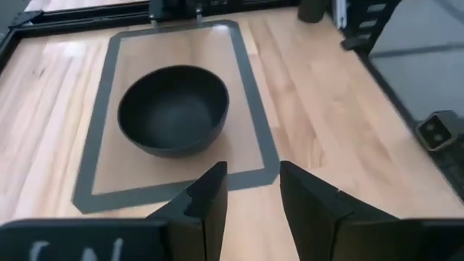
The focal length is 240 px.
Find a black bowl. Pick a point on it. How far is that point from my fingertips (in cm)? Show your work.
Where the fingertips would meet: pixel (255, 173), depth: about 11.0 cm
Black bowl: pixel (174, 109), depth: about 36.6 cm
Ahead = object depth - fingertip depth = 36.6 - 11.0 = 25.6 cm
Right of the fingertips: about -10.3 cm
Down from the fingertips: about -5.6 cm
Straight-line distance = sqrt(ahead^2 + right^2 + down^2) = sqrt(25.6^2 + (-10.3)^2 + (-5.6)^2) = 28.2 cm
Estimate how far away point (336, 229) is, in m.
0.06
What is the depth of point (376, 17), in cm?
63.4
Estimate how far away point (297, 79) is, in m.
0.44
